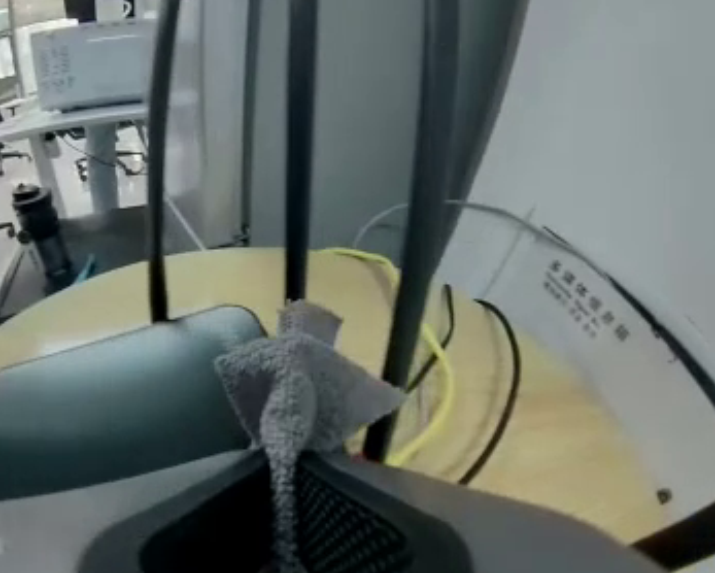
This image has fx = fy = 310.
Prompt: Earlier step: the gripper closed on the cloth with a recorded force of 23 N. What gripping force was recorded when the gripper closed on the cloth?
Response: The recorded gripping force was 23 N.

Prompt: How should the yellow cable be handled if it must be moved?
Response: Gently, without pulling or kinking it.

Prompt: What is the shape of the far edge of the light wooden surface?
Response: The far edge of the wooden surface is curved.

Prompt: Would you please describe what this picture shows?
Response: A grey fuzzy cloth is held up by a gripper in front of a light wooden surface with cables, with a white panel bearing printed Chinese characters to the right and an office-like area in the background.

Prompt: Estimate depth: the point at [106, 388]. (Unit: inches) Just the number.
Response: 4.6

